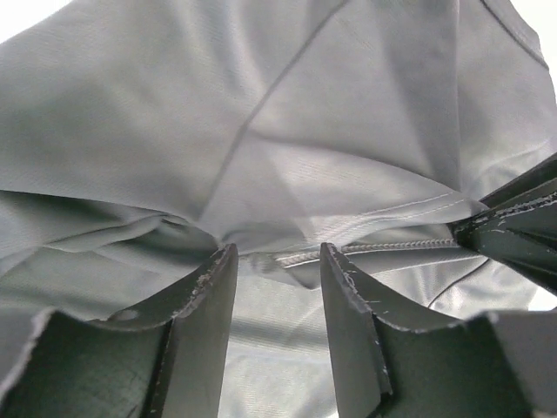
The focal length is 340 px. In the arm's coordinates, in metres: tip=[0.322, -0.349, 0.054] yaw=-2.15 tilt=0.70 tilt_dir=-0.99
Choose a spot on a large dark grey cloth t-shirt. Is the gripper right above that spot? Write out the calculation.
Large dark grey cloth t-shirt: pixel (172, 130)
Where the gripper would land: (256, 228)
Error right in the image ≈ -0.039 m
Error up in the image ≈ 0.052 m
Image right, in the arm's axes = (cos(yaw), sin(yaw)) = (cos(-2.15), sin(-2.15)) = (-0.547, -0.837)
Image up, in the arm's axes = (-sin(yaw), cos(yaw)) = (0.837, -0.547)
Move = error right * image right + error up * image up = -0.039 * (-0.547, -0.837) + 0.052 * (0.837, -0.547) = (0.065, 0.004) m
New position = tip + move = (0.322, -0.349) + (0.065, 0.004) = (0.387, -0.345) m
Length of the move = sqrt(0.065^2 + 0.004^2) = 0.065 m
Lined up (within 0.02 m)? 0.065 >= 0.02, so no
